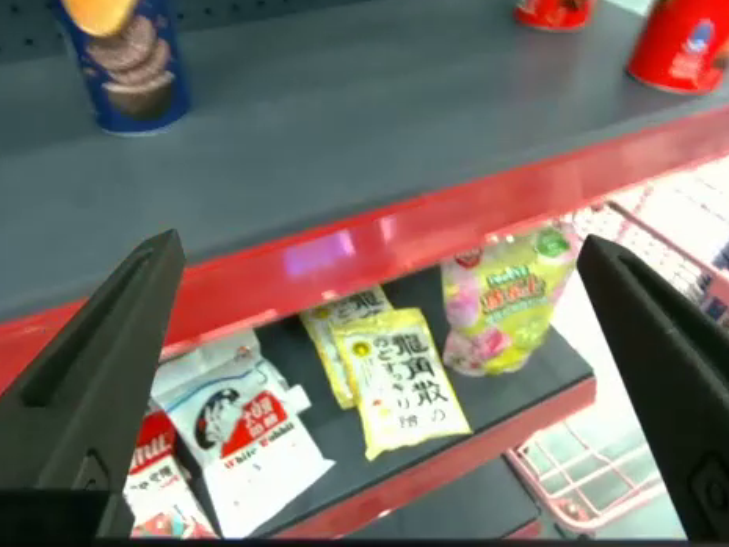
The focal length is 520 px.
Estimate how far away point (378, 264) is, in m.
0.29
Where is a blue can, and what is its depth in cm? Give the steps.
Location: (121, 39)
Opposite edges: (78, 62), (177, 42)
Span in pixels = √((177 - 78)² + (62 - 42)²) = 101 px
Real span ≈ 6.1 cm
Depth = focal length · real span / span in pixels = 520 · 6.1 / 101 = 31.4 cm
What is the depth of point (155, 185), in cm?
29.4
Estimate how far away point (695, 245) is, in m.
0.56
